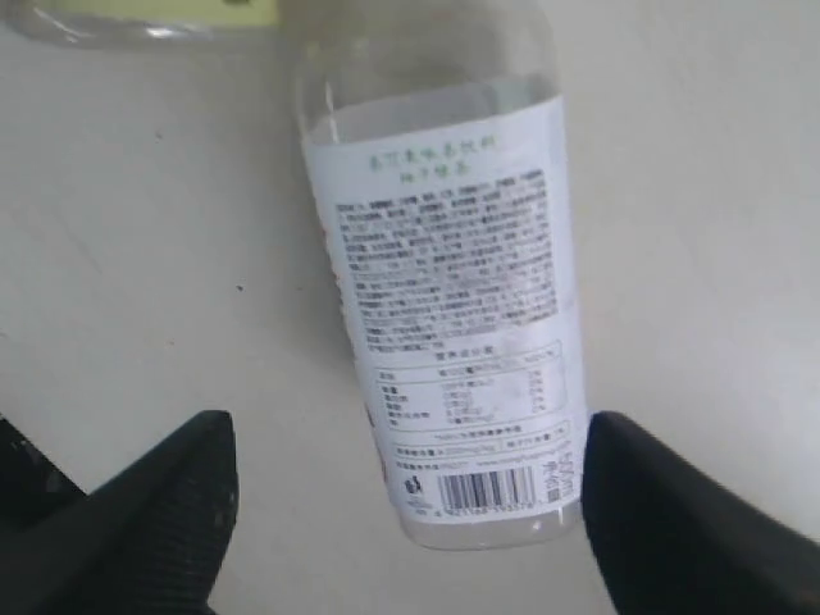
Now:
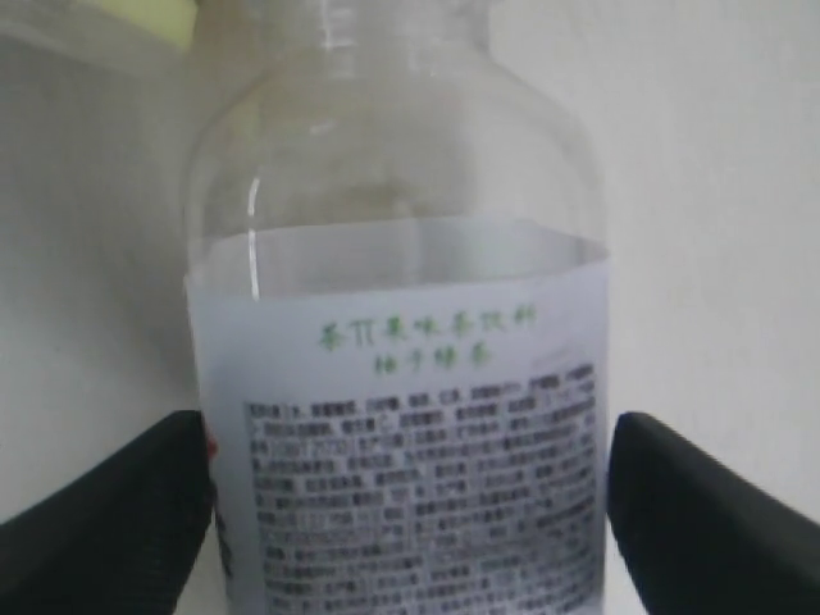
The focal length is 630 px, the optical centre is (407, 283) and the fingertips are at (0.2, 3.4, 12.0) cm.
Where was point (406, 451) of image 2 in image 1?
[424, 226]
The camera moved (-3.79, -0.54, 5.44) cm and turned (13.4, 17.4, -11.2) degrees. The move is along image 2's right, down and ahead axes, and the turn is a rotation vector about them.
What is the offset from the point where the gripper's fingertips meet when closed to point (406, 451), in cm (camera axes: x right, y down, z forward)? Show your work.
In image 1: (424, 226)
Lens distortion: small
With the camera's turn undone = (424, 226) rotated by (-13.4, -17.4, 11.2) degrees = (224, 360)
Parallax in x = 224 - 406 = -182 px
Pixels from centre = 224 - 407 = -183 px
Depth = (focal length * move right - pixels from centre * move ahead) / parallax = (630 * (-3.79) - (-183) * 5.44) / (-182) = (-2387.7 - (-995.52)) / (-182) = -1392.18 / (-182) = 7.6 cm
Right of the camera = (x - centre x) * depth / focal length = (406 - 407) * 7.6 / 630 = 0.0 cm
Down from the camera = (y - centre y) * depth / focal length = (451 - 283) * 7.6 / 630 = 2.0 cm
Offset = (right, down, depth) - fingertips = (0.0, 2.0, 7.6) - (0.2, 3.4, 12.0) = (-0.2, -1.4, -4.4) cm
Between the fingers? no
